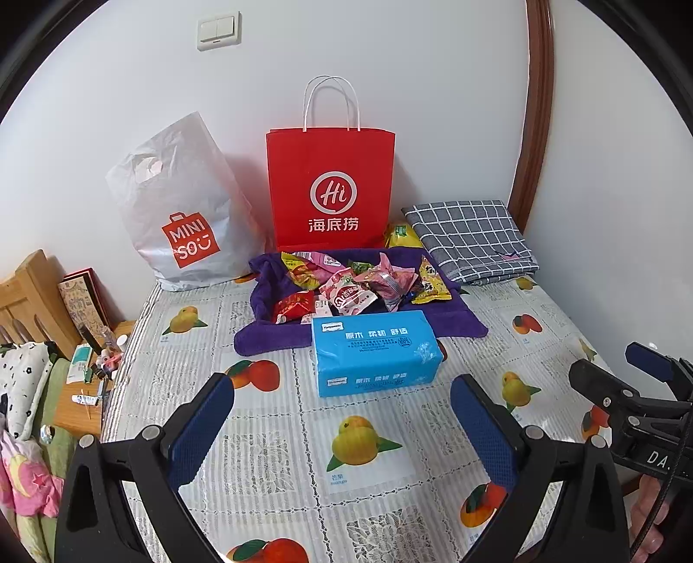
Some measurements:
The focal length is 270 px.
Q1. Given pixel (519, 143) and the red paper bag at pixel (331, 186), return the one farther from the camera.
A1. pixel (519, 143)

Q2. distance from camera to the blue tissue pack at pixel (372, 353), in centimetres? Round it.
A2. 30

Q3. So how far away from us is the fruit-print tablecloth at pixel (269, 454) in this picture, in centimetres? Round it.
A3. 25

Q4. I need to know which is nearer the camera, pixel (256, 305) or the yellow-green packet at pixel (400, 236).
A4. pixel (256, 305)

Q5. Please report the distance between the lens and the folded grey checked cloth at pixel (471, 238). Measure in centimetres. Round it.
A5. 57

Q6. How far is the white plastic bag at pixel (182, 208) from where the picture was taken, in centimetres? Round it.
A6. 36

